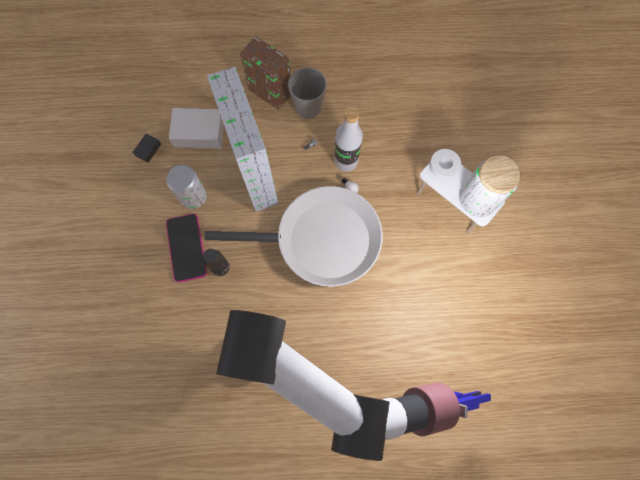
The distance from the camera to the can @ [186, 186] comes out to 1.11 m.
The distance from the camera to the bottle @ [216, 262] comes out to 1.09 m.
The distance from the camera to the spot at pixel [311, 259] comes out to 1.19 m.
